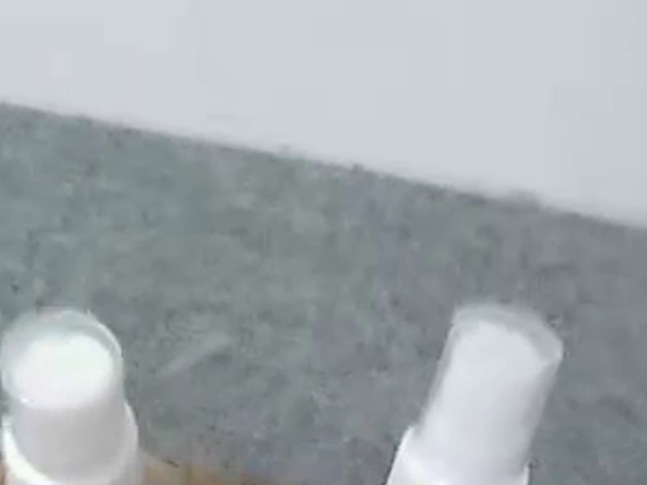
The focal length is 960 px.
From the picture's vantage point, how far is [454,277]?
0.470m

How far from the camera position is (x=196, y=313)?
1.467 ft

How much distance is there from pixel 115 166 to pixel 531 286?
0.225m

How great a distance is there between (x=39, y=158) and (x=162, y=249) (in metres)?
0.096

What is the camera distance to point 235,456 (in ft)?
1.284

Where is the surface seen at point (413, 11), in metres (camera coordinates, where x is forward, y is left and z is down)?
(0.467, -0.043, -0.109)

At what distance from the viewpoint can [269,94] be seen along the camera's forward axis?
519mm

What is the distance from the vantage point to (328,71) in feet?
1.641

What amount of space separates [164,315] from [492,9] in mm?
208

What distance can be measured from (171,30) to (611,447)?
0.299 m

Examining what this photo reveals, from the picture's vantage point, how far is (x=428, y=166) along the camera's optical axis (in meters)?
0.525

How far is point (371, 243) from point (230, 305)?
0.081 meters

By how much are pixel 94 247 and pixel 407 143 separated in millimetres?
172

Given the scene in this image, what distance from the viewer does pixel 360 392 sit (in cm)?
41.8

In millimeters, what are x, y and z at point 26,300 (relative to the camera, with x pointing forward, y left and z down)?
(446, 136, 27)

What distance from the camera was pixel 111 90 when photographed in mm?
540

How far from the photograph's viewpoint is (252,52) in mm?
504

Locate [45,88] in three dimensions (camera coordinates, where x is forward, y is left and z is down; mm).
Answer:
(550, 154, -85)
